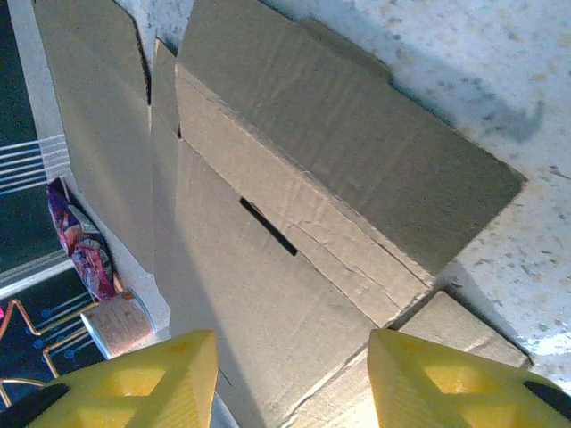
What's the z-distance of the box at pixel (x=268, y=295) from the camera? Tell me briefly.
Roughly 205 millimeters.
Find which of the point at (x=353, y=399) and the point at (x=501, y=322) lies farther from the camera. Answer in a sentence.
The point at (x=353, y=399) is further away.
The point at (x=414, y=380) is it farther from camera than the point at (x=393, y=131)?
No
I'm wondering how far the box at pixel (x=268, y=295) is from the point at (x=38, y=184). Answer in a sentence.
I'd say 592 millimeters.
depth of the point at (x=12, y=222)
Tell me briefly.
About 648 millimeters.
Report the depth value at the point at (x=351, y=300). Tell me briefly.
Estimated at 155 millimeters.
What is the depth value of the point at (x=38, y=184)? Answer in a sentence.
It's 605 millimeters away.
